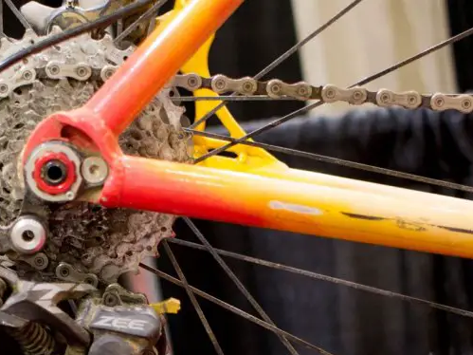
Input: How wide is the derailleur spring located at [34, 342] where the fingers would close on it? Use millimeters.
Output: 15 millimeters.
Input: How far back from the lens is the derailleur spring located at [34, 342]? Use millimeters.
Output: 416 millimeters.
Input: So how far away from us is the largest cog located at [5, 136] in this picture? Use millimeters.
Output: 445 millimeters.
